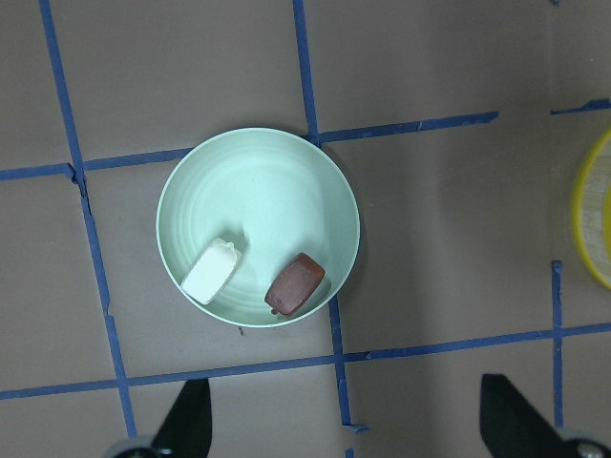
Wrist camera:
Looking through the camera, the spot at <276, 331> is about 48.7 centimeters away.
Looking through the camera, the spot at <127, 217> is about 45.8 centimeters away.
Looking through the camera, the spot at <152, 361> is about 49.1 centimeters away.
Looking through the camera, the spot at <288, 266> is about 42.9 centimeters away.
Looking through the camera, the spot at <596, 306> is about 48.3 centimeters away.
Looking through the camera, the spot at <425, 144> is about 44.5 centimeters away.
